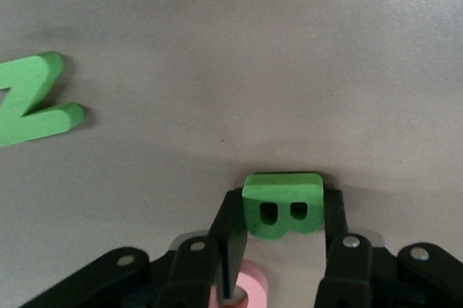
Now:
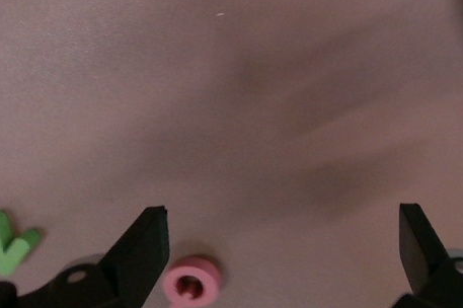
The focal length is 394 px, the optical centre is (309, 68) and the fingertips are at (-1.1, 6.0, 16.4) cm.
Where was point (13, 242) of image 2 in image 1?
[48, 110]
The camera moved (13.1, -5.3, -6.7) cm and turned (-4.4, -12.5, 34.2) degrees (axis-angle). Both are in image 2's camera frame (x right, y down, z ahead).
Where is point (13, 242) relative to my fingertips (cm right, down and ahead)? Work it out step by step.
Match in image 1: (48, 110)
Lens distortion: small
Corrected for the turn = (48, 110) rotated by (4.4, 12.5, -34.2) degrees = (207, 179)
Parallax in x = 207 - 13 = 194 px
Pixels from centre = 207 - 309 = -102 px
Depth = (focal length × move right - pixels from centre × move ahead) / parallax = (394 × 13.1 - (-102) × (-6.7)) / 194 = (5161.4 - 683.4) / 194 = 4478 / 194 = 23.1 cm
Right of the camera ≈ -17.6 cm
Down from the camera ≈ 10.4 cm
Offset = (right, down, depth) - fingertips = (-17.6, 10.4, 23.1) - (-1.1, 6.0, 16.4) = (-16.5, 4.4, 6.7) cm
Between the fingers? no
